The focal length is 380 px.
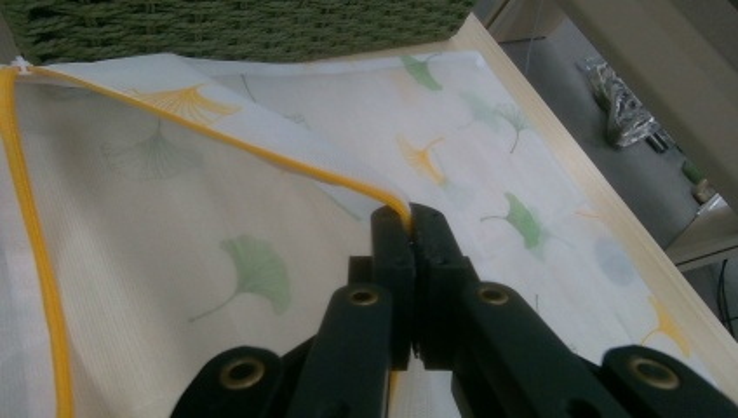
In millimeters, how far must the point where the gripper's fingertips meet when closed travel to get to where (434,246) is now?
26

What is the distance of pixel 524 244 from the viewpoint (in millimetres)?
325

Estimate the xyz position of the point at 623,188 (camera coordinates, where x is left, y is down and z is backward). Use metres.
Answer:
(-1.159, -0.091, -1.702)

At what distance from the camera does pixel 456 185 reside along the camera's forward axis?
0.324 m

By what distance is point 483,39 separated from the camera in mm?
453

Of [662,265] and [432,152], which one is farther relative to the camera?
[662,265]

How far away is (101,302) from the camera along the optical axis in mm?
191

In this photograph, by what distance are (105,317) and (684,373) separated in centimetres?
22.5

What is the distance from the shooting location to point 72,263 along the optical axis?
0.193 meters

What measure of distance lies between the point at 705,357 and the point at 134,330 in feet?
1.524

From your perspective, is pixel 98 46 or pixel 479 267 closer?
pixel 98 46

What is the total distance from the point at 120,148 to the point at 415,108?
0.768 feet

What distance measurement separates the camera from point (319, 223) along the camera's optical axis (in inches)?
10.15

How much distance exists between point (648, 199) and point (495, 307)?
6.910ft

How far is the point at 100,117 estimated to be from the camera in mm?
233

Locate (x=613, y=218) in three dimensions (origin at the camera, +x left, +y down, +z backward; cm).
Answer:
(-25.5, 1.0, -39.0)

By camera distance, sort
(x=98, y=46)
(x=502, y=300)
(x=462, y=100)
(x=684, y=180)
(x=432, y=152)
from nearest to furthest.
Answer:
(x=502, y=300) < (x=98, y=46) < (x=432, y=152) < (x=462, y=100) < (x=684, y=180)

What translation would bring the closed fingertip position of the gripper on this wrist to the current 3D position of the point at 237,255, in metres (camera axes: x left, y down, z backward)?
(0.087, 0.021, -0.115)

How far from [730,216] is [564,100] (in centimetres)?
81.4

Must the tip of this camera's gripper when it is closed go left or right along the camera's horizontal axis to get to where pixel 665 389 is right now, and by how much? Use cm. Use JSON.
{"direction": "right", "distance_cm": 3.0}

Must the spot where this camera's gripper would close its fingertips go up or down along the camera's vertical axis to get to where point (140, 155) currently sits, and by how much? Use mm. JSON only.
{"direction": "up", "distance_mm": 39}

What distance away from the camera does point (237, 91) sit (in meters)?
0.282

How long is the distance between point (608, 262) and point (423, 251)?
0.348 meters

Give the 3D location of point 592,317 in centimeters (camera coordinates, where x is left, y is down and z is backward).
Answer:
(-18.9, 9.2, -31.6)

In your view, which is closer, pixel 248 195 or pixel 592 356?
pixel 248 195

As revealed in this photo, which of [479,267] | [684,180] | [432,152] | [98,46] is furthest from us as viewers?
[684,180]

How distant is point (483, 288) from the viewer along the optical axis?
7.2 cm
